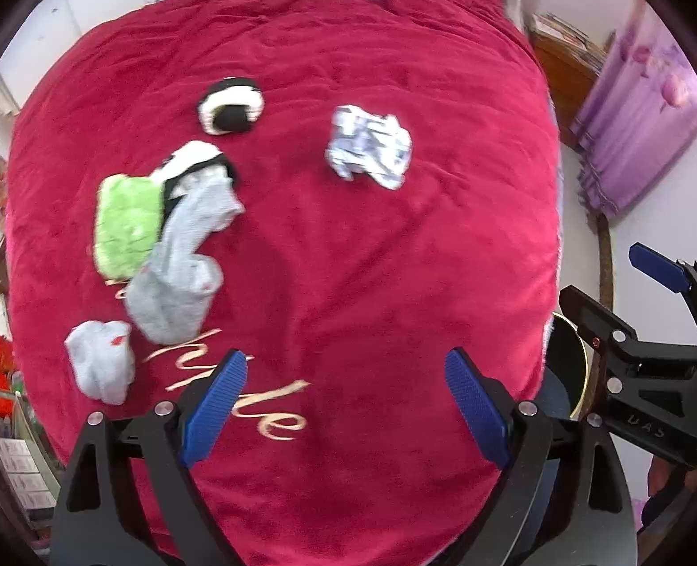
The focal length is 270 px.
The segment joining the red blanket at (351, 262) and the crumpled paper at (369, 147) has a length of 0.087 m.
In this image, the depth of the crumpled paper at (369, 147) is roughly 0.182 m.
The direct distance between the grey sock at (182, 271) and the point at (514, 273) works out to 0.247 m.
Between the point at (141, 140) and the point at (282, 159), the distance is 0.238 m.
